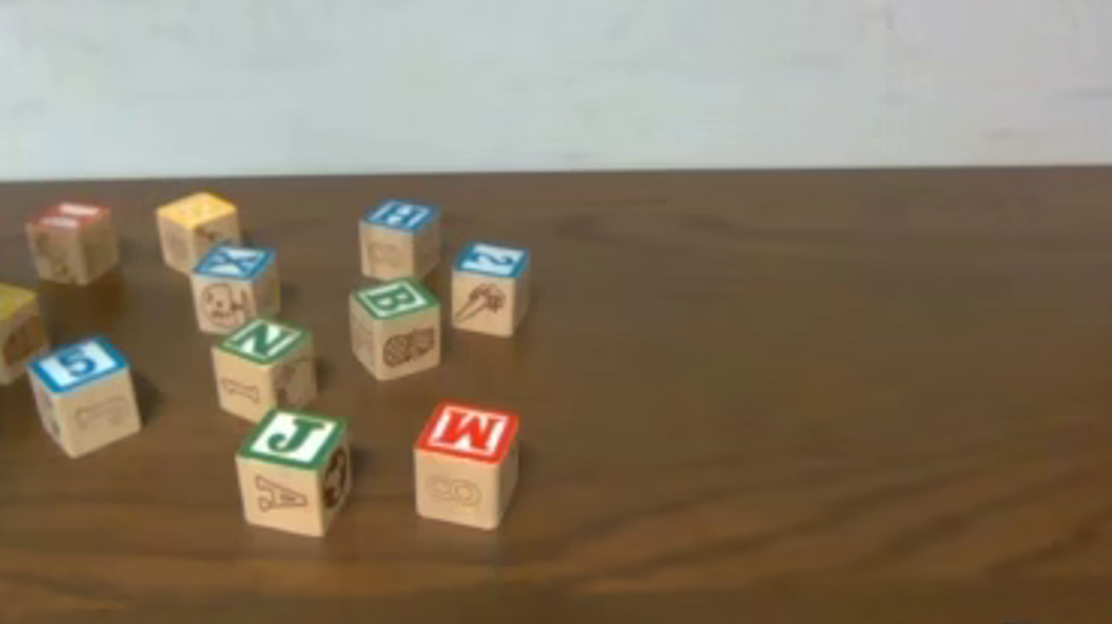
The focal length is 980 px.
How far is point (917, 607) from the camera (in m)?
0.312
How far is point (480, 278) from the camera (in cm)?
43.8
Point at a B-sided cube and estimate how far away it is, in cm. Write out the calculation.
Location: (296, 456)
Edges: (236, 460), (351, 483)
Size in pixels = √((351 - 236)² + (483 - 460)²) = 117 px
Real size ≈ 4.1 cm
Distance = focal length · real size / size in pixels = 980 · 4.1 / 117 = 34.3 cm
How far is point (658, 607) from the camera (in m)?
0.312
